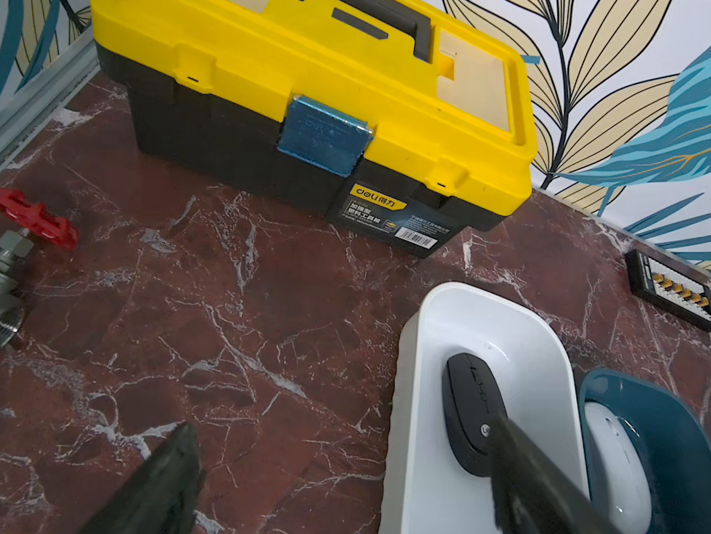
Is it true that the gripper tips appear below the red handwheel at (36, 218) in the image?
yes
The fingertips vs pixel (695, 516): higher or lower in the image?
higher
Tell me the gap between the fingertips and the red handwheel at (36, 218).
28.8 cm
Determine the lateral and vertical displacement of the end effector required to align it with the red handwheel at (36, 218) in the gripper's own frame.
left 21.9 cm and down 3.6 cm
